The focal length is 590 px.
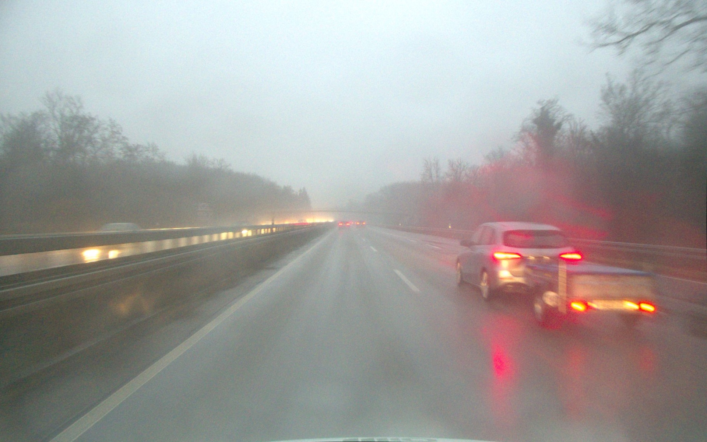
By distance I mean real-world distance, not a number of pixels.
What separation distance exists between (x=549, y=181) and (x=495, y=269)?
1700 mm

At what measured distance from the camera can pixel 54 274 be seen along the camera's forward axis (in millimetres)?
8873

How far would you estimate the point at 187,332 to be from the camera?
822 centimetres

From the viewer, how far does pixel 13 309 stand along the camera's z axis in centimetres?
641

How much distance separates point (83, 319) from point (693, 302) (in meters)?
7.48

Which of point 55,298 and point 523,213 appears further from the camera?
point 523,213

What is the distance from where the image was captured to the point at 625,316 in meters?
7.02

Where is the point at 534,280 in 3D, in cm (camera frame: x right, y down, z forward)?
(297, 102, 1010)

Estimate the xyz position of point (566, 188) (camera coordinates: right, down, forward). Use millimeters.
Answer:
(3496, -460, 10027)

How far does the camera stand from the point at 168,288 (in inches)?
460

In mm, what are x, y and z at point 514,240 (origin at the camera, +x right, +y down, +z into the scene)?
(2620, 372, 10066)

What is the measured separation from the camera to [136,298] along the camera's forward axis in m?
9.76

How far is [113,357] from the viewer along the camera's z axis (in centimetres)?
669

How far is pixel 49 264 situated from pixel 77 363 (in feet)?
7.20

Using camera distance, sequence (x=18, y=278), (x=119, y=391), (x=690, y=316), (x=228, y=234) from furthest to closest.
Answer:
(x=228, y=234)
(x=18, y=278)
(x=690, y=316)
(x=119, y=391)

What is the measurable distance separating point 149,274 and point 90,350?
4222 mm

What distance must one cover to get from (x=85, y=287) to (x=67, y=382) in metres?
2.50

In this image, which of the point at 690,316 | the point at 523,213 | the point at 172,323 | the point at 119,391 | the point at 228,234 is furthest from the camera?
the point at 228,234

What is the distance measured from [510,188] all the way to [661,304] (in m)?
3.57

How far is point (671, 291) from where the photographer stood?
279 inches

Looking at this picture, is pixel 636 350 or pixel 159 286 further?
pixel 159 286

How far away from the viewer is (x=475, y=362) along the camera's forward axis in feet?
21.4

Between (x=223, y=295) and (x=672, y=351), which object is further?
(x=223, y=295)
